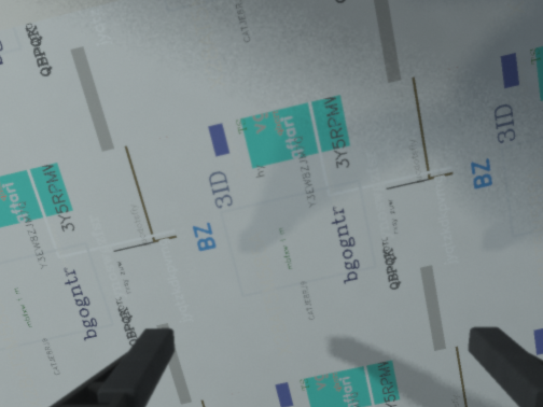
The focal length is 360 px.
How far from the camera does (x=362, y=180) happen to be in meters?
0.131

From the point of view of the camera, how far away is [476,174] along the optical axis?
13.0cm

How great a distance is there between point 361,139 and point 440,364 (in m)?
0.096

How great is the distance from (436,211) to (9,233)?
161 millimetres

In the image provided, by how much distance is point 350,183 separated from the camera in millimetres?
131

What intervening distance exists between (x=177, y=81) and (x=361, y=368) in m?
0.131

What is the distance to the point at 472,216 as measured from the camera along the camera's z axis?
0.132 m

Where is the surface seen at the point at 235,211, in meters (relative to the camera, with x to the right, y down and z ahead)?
(-0.013, 0.003, 0.134)

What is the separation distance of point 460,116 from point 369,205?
45 millimetres

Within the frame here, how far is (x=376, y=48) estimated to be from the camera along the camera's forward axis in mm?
124

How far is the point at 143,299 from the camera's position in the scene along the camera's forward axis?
139mm

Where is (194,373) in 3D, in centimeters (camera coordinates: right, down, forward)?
(-3.1, 6.9, 14.4)

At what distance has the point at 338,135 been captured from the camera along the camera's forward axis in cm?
12.9

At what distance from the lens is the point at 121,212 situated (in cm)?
13.5

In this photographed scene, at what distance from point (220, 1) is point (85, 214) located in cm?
9.0

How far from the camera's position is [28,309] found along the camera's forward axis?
14.1 centimetres

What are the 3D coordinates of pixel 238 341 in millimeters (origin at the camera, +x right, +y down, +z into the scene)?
(-13, 55, 141)
